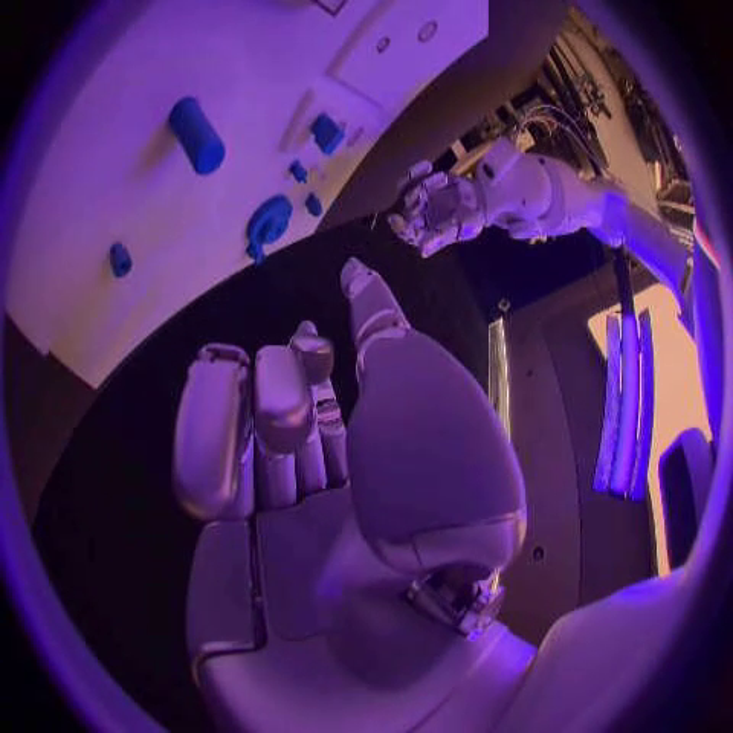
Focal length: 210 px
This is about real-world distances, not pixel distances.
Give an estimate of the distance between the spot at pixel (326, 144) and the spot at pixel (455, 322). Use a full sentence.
The real-world distance between the spot at pixel (326, 144) and the spot at pixel (455, 322) is approximately 159.4 cm.
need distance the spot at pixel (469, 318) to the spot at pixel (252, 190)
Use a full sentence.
A string stretched from the spot at pixel (469, 318) to the spot at pixel (252, 190) would measure 199.2 cm.
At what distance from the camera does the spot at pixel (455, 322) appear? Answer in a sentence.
The camera's distance to the spot at pixel (455, 322) comes out to 151.1 cm.
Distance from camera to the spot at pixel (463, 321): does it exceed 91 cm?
yes
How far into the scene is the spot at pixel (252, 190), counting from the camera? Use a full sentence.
The z-distance from the camera to the spot at pixel (252, 190) is 15.0 cm.
